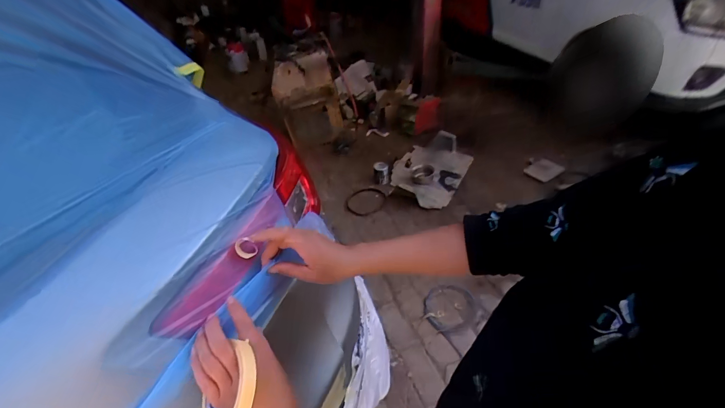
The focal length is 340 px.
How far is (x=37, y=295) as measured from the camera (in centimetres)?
36.5

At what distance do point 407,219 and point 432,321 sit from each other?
0.697 m

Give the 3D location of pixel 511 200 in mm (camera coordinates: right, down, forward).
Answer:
(997, -26, 2257)

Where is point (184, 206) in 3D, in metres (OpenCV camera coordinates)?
(-0.234, 0.004, 0.445)

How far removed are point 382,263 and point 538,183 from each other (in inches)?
84.76

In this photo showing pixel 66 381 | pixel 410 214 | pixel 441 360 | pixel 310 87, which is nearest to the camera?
pixel 66 381

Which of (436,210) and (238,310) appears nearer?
(238,310)

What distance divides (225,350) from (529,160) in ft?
8.097

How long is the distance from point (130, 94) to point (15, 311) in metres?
0.288

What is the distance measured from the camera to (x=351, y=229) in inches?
81.65

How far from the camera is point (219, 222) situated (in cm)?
43.3

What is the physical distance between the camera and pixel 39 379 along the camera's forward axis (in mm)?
359

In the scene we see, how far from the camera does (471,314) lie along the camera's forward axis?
1.630 metres

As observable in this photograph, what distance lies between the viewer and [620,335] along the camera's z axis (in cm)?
19.8

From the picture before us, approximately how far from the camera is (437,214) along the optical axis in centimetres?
220.0

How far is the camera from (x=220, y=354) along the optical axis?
0.369 m

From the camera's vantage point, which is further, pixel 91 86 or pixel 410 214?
pixel 410 214

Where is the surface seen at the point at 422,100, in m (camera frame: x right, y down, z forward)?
(0.498, -0.861, 2.811)

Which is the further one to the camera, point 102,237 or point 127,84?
point 127,84

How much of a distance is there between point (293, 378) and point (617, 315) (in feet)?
2.273

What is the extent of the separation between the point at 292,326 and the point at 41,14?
26.07 inches

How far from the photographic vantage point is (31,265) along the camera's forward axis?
361 millimetres

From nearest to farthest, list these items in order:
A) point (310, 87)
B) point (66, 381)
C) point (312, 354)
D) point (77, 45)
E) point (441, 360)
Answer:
point (66, 381), point (77, 45), point (312, 354), point (441, 360), point (310, 87)
